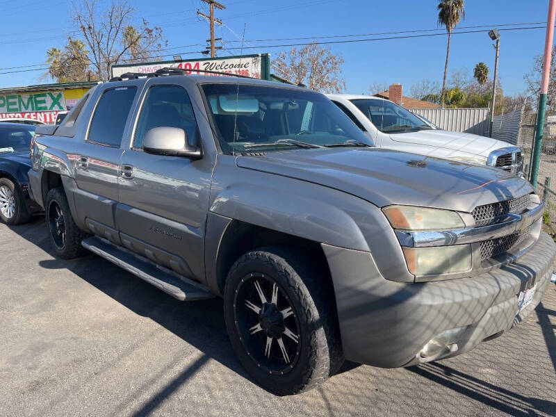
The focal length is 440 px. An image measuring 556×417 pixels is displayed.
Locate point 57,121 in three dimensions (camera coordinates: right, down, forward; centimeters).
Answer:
(-418, -165, 838)

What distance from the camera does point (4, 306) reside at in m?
3.96

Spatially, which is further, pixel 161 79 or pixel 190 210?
pixel 161 79

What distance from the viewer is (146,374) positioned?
2906mm

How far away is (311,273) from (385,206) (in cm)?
57

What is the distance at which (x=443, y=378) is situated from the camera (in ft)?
9.61

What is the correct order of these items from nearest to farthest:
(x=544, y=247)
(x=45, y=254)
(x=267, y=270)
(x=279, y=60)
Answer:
(x=267, y=270)
(x=544, y=247)
(x=45, y=254)
(x=279, y=60)

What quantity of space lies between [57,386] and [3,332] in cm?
106

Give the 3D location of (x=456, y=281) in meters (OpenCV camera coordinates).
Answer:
(0.90, 0.37, 2.24)

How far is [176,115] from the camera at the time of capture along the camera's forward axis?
11.4ft

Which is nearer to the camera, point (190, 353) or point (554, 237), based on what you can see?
point (190, 353)

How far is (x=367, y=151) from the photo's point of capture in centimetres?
330

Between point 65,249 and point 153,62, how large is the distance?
1652 cm

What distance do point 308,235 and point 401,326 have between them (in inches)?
25.4

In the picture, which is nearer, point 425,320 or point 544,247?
point 425,320

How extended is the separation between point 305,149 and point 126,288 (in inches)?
95.1

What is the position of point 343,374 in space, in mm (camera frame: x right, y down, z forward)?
(440, 1115, 2965)

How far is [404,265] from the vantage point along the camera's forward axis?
2139 mm

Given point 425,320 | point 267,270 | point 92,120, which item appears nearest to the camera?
point 425,320

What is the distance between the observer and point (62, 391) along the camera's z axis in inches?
107

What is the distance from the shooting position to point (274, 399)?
268cm

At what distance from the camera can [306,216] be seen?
2.38 meters

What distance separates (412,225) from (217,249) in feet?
4.20
